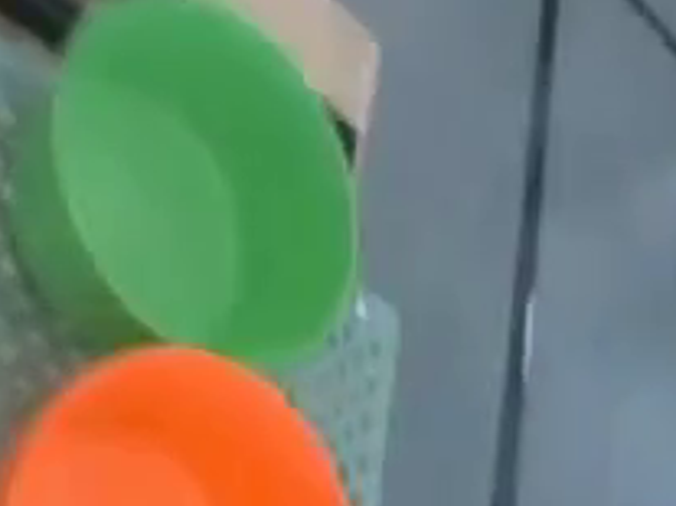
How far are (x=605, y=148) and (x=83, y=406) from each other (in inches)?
111.35

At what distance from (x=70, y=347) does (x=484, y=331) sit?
205.3 cm

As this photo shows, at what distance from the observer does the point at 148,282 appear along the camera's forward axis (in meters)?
0.332

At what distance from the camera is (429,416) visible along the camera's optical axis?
2101mm

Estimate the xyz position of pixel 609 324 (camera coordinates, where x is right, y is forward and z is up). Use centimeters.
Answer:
(63.4, 272.5, -18.2)

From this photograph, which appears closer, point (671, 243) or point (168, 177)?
point (168, 177)

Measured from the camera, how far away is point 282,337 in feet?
1.096

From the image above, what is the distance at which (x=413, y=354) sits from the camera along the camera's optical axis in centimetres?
212.2

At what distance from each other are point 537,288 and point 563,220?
0.252 m

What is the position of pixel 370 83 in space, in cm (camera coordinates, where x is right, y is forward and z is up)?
(1.7, 71.0, 10.6)

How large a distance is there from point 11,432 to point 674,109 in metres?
3.294

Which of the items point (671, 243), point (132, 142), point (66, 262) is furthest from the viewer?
point (671, 243)

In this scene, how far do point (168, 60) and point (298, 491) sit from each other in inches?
5.69

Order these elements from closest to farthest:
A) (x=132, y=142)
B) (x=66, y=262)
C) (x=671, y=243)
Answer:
(x=66, y=262) → (x=132, y=142) → (x=671, y=243)

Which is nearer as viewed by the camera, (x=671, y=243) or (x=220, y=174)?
(x=220, y=174)

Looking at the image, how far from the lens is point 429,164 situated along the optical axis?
235.7 centimetres

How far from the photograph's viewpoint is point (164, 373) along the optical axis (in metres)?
0.283

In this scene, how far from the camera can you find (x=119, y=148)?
0.346 metres

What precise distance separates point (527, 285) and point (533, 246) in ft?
0.376

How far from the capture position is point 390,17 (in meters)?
2.418

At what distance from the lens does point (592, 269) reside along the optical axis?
2.750 m

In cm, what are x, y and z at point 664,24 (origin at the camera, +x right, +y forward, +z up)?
(93.5, 349.0, 66.1)
